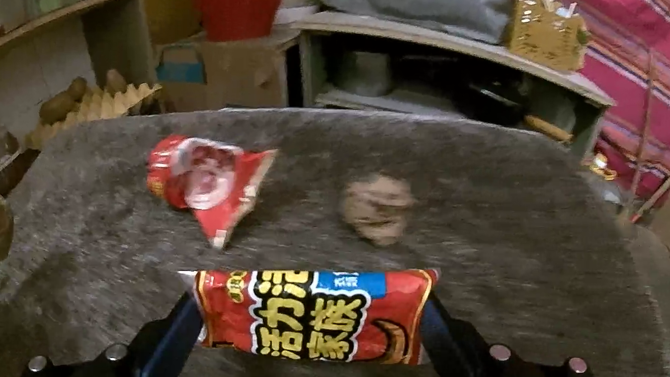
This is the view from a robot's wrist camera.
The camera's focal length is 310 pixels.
| red snack packet pixel | (313, 317) |
